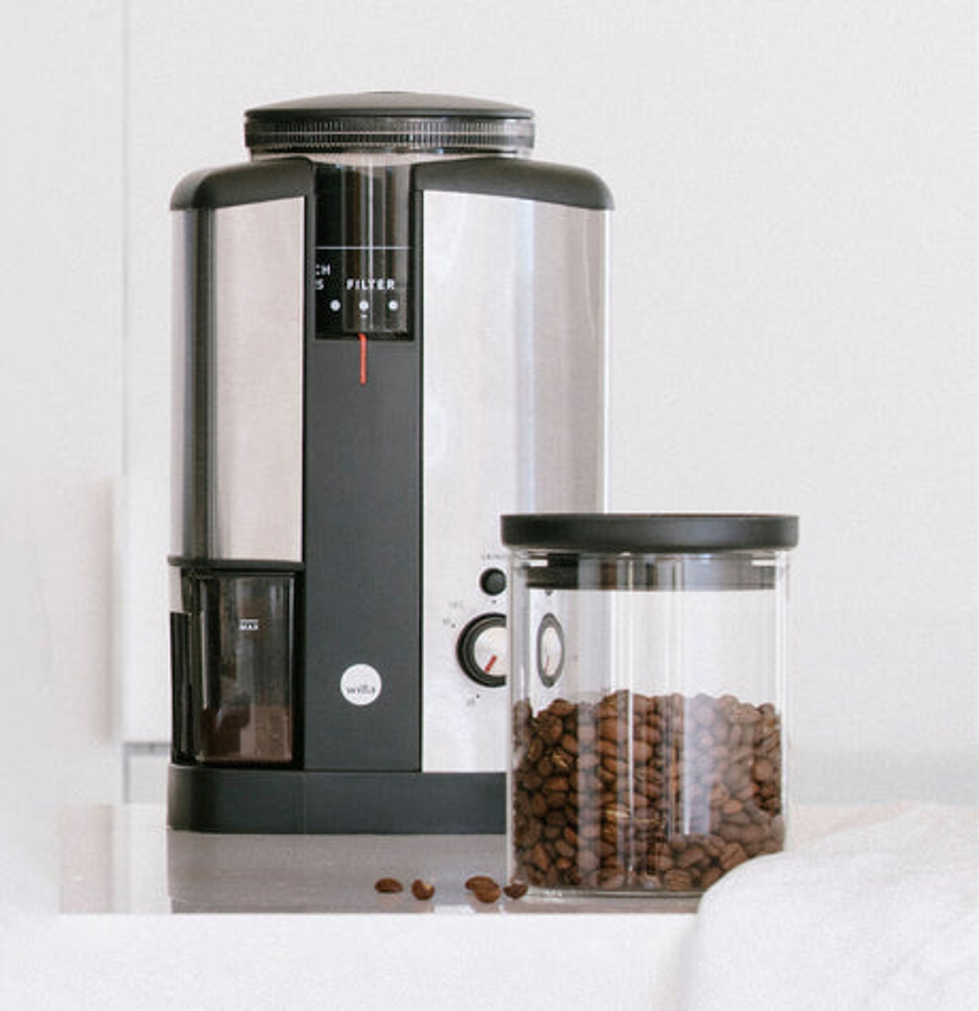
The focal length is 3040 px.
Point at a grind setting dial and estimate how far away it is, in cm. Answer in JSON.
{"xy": [484, 650], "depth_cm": 120.4}
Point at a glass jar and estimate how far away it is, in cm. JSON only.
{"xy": [648, 697], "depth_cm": 102.3}
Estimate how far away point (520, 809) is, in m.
1.036
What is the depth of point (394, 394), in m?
1.202
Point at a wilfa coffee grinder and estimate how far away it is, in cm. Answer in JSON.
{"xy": [367, 452], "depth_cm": 120.1}
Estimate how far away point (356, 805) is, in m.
1.183
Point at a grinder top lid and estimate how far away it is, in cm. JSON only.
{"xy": [390, 124], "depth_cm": 121.7}
